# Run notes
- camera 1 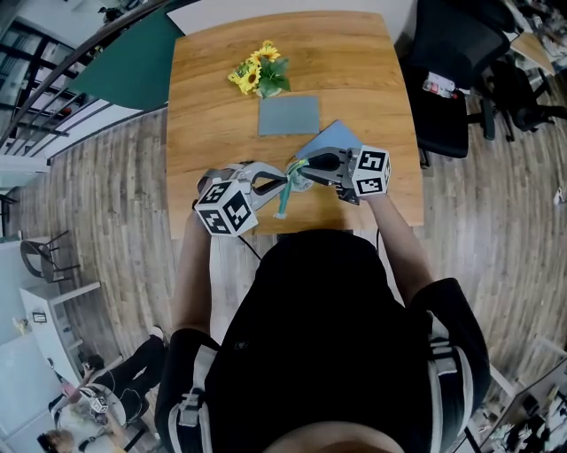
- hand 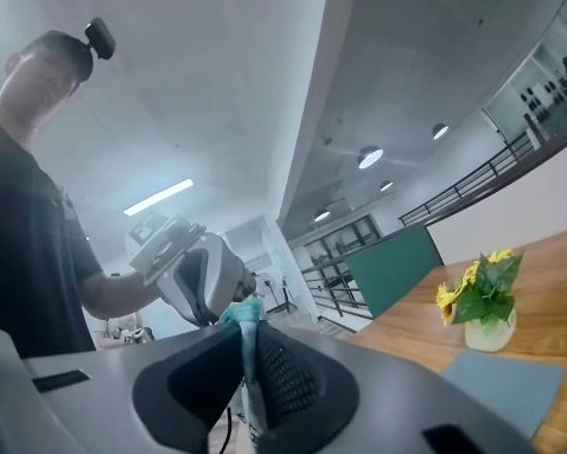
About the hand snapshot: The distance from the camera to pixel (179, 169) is 2.67 m.
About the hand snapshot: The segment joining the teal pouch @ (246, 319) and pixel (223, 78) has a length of 2.67 m.
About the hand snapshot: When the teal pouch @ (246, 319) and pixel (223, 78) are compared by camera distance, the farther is pixel (223, 78).
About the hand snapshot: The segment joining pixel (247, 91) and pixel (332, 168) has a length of 2.82 m.
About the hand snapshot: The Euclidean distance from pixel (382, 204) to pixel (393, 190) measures 0.63 m.
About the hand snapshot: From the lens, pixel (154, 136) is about 1.97 m away.
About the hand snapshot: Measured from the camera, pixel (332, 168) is 4.30 m away.
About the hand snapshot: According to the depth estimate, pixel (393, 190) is 5.90 m from the camera.
